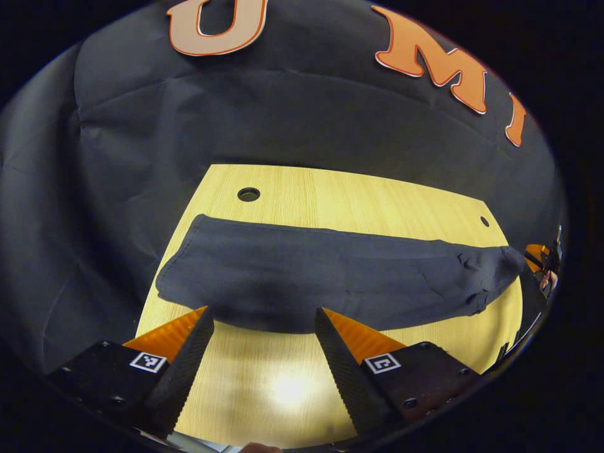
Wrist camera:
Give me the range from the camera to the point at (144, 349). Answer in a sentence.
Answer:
The camera is 2.3 inches from the point at (144, 349).
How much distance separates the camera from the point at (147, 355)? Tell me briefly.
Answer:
Around 2.0 inches.
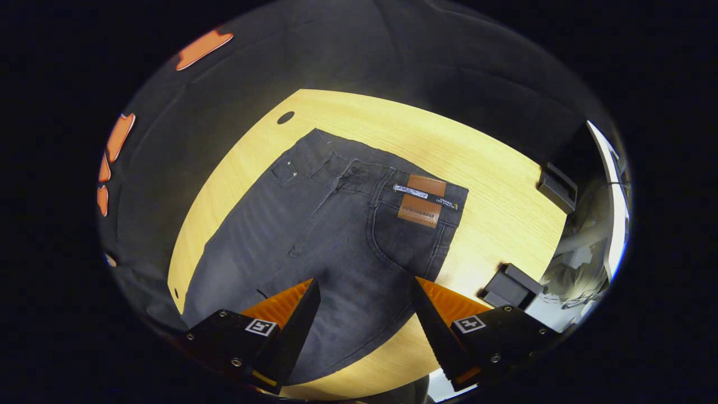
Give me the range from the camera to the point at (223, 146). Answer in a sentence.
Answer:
The camera is 15.0 inches from the point at (223, 146).
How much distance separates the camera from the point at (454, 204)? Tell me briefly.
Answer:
Around 7.2 inches.
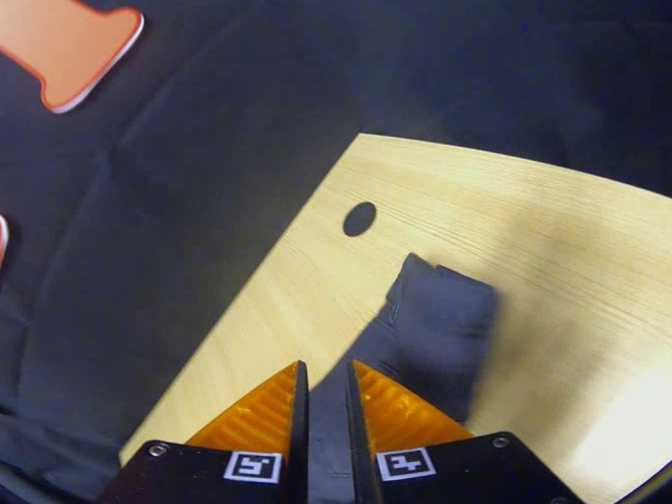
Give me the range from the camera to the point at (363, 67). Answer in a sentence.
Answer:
The camera is 15.8 inches from the point at (363, 67).
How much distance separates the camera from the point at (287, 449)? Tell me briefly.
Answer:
Around 3.0 inches.
